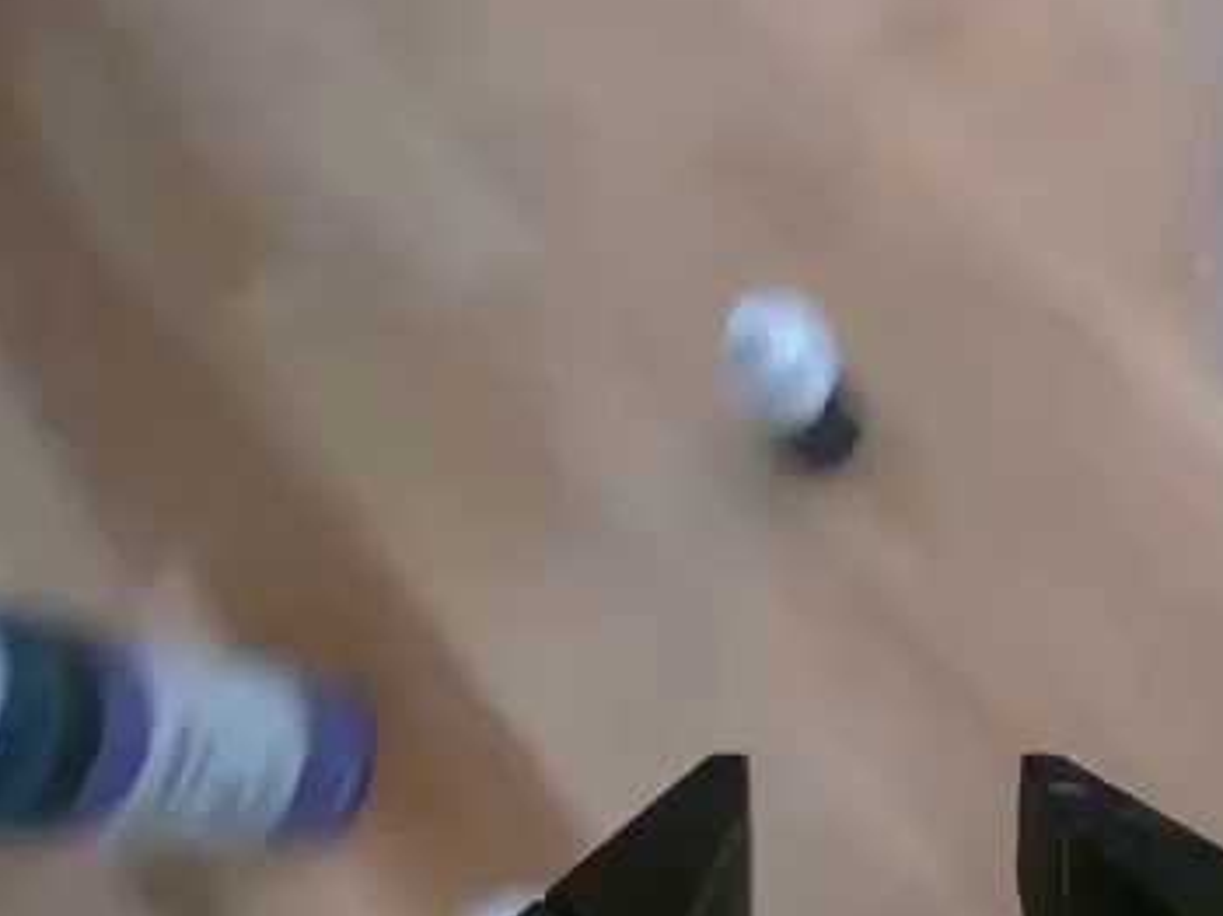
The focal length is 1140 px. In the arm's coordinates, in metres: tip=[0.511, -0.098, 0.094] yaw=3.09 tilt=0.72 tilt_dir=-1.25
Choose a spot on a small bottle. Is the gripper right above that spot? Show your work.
Small bottle: at (19, 725)
Spot straight below the gripper: (1012, 865)
Offset right in the picture ≈ -0.121 m
Offset up in the picture ≈ 0.014 m
Picture right, in the arm's axes = (cos(yaw), sin(yaw)) = (cos(3.09), sin(3.09)) = (-0.999, 0.052)
Picture up, in the arm's axes = (-sin(yaw), cos(yaw)) = (-0.052, -0.999)
Move = offset right * picture right + offset up * picture up = -0.121 * (-0.999, 0.052) + 0.014 * (-0.052, -0.999) = (0.120, -0.020) m
New position = tip + move = (0.511, -0.098) + (0.120, -0.020) = (0.631, -0.118) m
Length of the move = sqrt(0.120^2 + (-0.020)^2) = 0.122 m
Lined up (within 0.02 m)? 0.122 >= 0.02, so no
